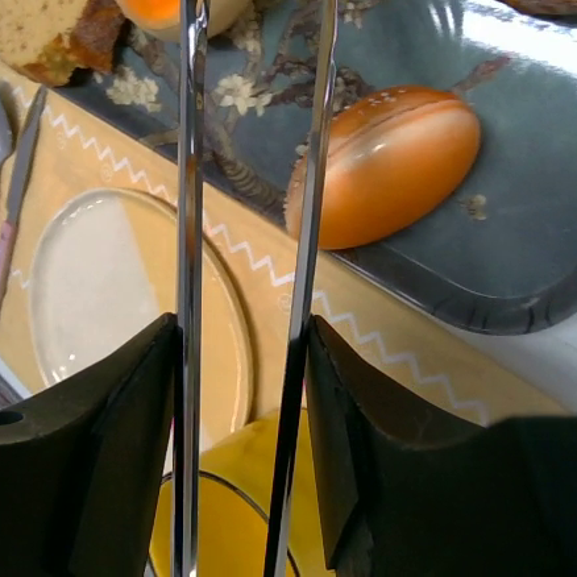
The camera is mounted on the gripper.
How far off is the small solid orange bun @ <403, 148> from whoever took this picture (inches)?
Around 6.8 inches
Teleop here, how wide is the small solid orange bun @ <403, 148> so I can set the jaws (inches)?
Around 2.0 inches
